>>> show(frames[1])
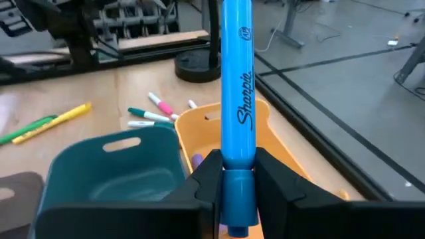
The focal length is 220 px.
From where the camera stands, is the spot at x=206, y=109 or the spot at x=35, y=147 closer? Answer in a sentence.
The spot at x=206, y=109 is in front.
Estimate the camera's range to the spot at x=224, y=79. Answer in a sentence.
Its depth is about 10.2 centimeters.
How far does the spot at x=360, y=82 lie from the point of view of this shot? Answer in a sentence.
I'd estimate 232.7 centimeters.
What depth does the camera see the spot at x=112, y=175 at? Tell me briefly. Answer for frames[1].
Approximately 30.7 centimeters.
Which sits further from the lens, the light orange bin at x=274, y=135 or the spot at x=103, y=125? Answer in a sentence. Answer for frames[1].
The spot at x=103, y=125 lies farther out.
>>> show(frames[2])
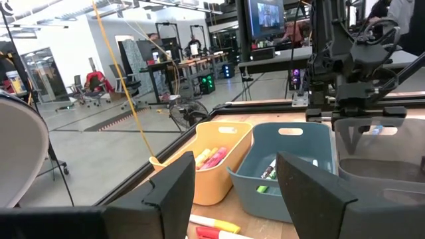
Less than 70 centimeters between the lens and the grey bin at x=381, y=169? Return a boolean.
True
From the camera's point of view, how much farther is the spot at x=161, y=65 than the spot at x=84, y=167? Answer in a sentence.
I'd say 137.6 centimeters.
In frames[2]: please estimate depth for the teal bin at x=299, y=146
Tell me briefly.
Looks like 45.6 centimeters.
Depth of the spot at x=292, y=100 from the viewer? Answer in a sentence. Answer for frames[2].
The spot at x=292, y=100 sits about 75.1 centimeters away.
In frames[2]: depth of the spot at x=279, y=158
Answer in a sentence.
The spot at x=279, y=158 sits about 10.0 centimeters away.
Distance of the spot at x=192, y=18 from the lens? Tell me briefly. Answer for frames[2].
Looks like 485.9 centimeters.
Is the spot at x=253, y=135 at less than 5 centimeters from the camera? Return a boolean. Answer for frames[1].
False
